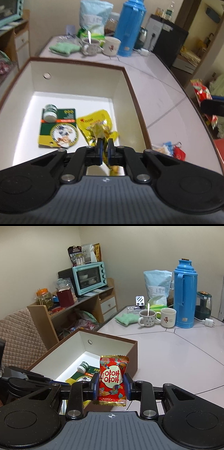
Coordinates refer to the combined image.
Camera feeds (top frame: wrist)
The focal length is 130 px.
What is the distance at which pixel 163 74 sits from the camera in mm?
640

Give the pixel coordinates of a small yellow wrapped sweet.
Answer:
(99, 131)

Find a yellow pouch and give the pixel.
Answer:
[94, 120]

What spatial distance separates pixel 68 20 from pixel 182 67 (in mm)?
3102

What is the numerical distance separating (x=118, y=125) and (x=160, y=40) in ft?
3.131

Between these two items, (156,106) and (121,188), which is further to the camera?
(156,106)

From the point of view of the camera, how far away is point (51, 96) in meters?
0.333

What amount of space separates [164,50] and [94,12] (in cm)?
69.0

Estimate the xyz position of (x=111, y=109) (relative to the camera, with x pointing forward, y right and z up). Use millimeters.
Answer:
(363, -2, 7)

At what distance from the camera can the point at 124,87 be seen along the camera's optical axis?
0.969 ft

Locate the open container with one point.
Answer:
(85, 77)

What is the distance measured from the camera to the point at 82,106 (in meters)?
0.341

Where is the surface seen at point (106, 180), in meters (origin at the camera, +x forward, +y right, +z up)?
(0.060, -0.002, -0.036)

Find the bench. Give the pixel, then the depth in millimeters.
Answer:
(168, 96), 511 millimeters

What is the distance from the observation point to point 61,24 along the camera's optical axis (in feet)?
3.118

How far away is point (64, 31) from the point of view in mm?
1007

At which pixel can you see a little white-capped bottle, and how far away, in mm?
[50,112], 266 mm

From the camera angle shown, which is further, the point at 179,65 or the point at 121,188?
the point at 179,65

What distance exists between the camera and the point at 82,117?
31.4cm

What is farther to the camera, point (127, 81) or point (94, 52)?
point (94, 52)

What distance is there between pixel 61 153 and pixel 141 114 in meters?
0.155

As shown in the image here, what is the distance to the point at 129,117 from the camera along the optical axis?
10.16 inches
